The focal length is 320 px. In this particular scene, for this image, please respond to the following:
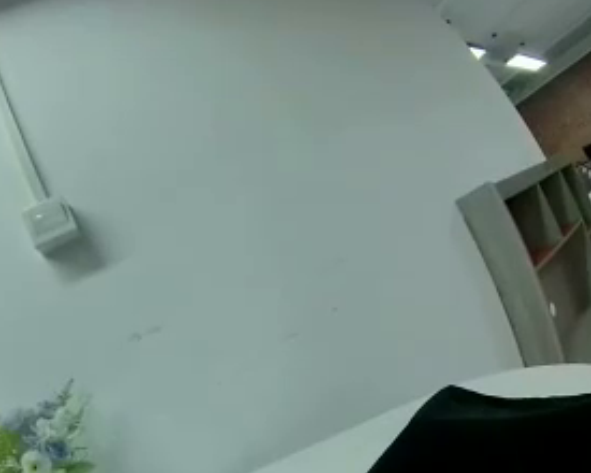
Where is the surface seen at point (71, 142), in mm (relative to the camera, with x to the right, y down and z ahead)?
(-464, -234, 625)

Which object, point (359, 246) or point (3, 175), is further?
point (359, 246)

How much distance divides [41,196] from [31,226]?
0.313 ft

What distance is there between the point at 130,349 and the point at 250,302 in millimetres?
254

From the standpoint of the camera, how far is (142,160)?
2.207 feet

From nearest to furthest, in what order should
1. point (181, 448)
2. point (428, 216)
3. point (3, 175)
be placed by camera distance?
1. point (181, 448)
2. point (3, 175)
3. point (428, 216)

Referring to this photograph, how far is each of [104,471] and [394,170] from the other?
1027 mm

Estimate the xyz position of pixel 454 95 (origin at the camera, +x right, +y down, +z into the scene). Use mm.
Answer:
(657, -597, 1372)

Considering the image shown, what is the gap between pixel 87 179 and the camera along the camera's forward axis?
605mm

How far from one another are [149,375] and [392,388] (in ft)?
1.784

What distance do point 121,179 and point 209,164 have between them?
0.641 feet

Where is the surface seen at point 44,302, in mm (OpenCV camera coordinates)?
(-451, 93, 473)

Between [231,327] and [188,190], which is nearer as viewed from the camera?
[231,327]

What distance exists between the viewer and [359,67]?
1.140 metres

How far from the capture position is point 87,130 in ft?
2.138

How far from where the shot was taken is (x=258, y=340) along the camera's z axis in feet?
2.018

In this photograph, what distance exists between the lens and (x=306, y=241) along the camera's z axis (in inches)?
29.69

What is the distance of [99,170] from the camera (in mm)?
624

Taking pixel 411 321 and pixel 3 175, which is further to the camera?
pixel 411 321

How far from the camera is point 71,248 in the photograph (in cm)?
53.6

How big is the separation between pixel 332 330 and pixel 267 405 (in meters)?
0.218

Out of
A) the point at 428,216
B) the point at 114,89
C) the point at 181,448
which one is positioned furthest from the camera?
the point at 428,216

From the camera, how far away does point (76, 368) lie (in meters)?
0.449
